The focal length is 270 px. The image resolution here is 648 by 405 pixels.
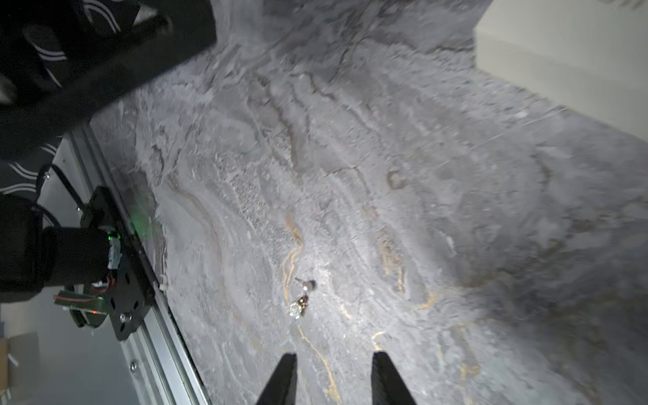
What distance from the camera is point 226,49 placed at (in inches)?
11.68

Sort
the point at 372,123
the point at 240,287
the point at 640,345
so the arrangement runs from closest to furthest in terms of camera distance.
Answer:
the point at 640,345 → the point at 372,123 → the point at 240,287

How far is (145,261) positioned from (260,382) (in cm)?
20.1

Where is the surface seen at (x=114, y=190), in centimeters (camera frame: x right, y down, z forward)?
(-28.3, -1.3, 38.4)

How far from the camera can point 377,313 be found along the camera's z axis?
7.01 inches

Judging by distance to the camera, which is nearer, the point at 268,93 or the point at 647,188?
the point at 647,188

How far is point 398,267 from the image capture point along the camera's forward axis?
175mm

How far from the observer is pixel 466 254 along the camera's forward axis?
0.156 meters

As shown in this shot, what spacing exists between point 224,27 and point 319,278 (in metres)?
0.267

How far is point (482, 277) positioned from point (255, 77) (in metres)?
0.246

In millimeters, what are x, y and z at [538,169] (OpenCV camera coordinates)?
(117, -17, 144)

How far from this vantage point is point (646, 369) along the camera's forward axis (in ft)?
0.369

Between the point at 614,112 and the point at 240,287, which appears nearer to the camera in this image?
the point at 614,112

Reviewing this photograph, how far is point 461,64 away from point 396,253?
0.393 feet

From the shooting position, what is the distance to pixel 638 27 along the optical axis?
10.6 centimetres

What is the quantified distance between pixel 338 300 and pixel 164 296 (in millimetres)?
211

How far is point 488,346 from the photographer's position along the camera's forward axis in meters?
0.144

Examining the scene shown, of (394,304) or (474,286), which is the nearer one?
(474,286)

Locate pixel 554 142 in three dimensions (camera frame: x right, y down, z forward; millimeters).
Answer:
(124, -30, 142)

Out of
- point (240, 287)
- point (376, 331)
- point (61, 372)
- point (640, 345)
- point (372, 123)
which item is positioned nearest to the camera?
point (640, 345)

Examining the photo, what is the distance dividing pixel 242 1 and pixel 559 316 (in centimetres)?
35.8

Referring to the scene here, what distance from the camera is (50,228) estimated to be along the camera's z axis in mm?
311

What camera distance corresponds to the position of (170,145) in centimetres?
32.8
